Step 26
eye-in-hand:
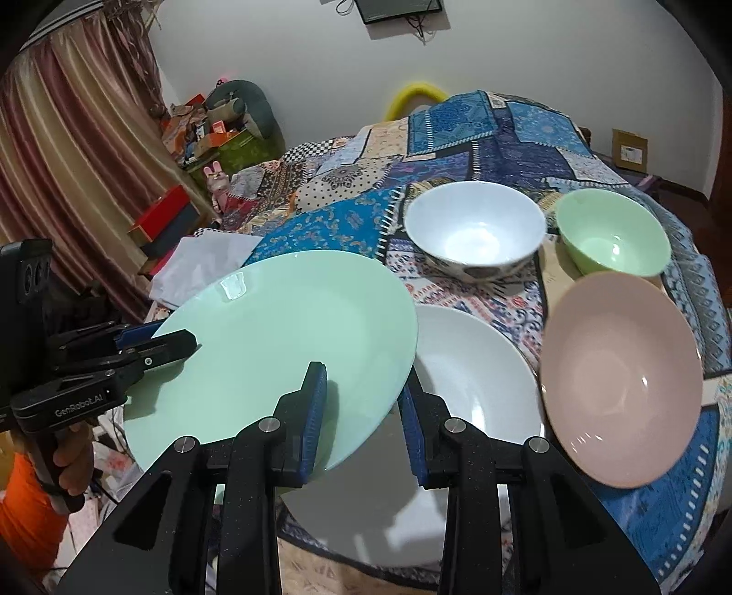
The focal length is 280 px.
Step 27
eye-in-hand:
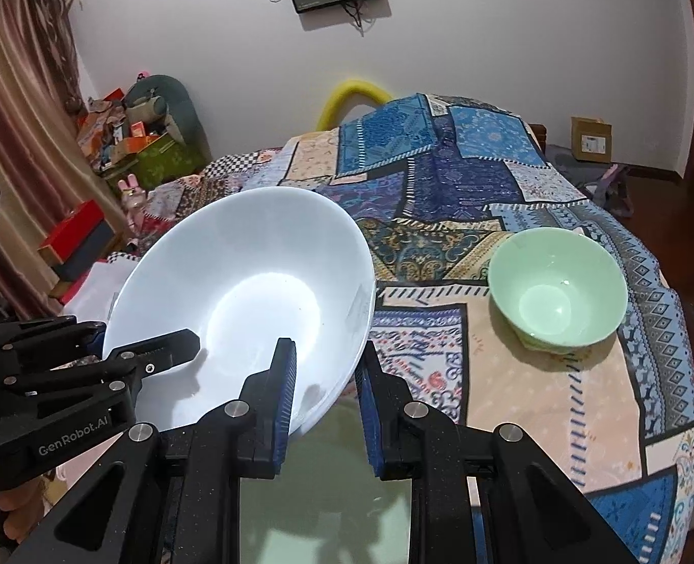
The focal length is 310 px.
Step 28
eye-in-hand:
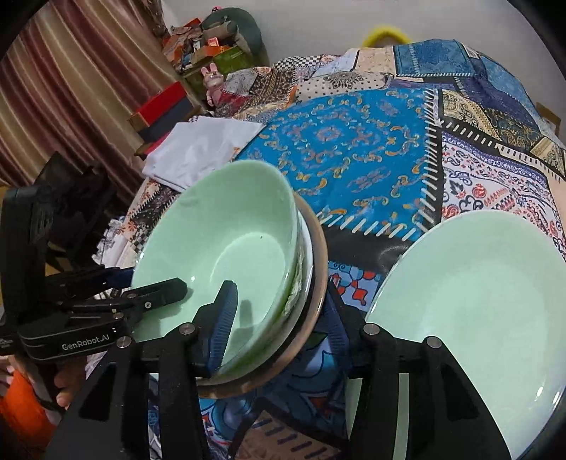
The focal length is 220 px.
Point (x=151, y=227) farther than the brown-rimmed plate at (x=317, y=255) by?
17.4 inches
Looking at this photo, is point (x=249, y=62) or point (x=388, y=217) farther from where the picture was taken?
Point (x=249, y=62)
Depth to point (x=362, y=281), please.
5.4 inches
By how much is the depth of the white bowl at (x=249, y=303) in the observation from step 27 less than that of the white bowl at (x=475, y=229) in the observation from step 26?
4.8 inches
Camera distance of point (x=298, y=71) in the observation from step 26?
47.0 inches
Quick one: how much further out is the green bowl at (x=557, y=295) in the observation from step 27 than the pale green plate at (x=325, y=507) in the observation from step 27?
3.6 inches
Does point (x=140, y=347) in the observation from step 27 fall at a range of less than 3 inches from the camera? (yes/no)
No
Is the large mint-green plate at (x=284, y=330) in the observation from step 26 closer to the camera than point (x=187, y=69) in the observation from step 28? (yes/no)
Yes
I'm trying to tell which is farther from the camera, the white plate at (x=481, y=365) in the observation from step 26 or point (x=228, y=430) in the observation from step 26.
The white plate at (x=481, y=365) in the observation from step 26
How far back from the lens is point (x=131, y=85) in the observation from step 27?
52.3 inches
